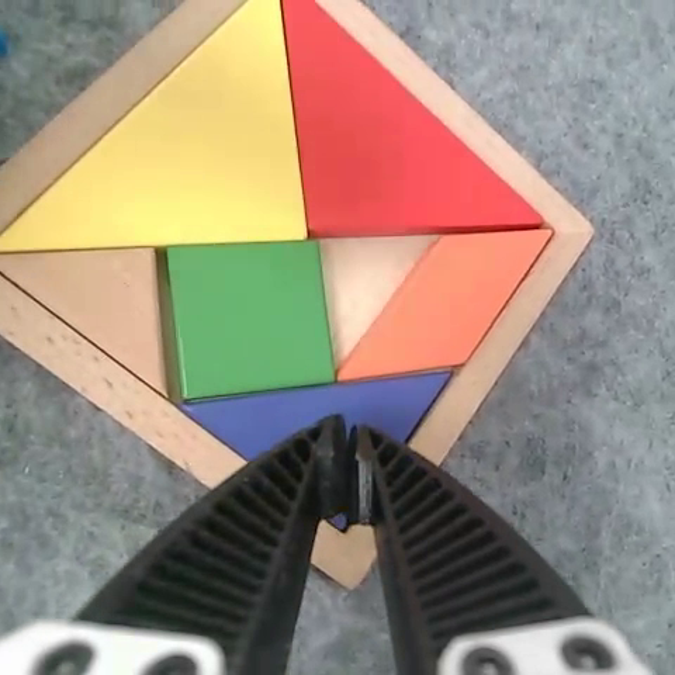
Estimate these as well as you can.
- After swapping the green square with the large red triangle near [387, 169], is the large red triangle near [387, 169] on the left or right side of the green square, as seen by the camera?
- left
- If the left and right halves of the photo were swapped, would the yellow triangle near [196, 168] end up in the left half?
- no
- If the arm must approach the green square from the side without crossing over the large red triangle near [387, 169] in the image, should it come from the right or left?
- left
